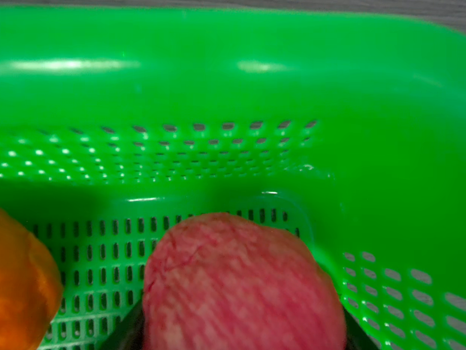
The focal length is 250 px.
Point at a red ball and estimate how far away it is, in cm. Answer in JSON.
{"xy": [240, 288], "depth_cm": 6.7}
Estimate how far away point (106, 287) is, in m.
0.127
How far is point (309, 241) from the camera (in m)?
0.136
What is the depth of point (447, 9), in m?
0.158
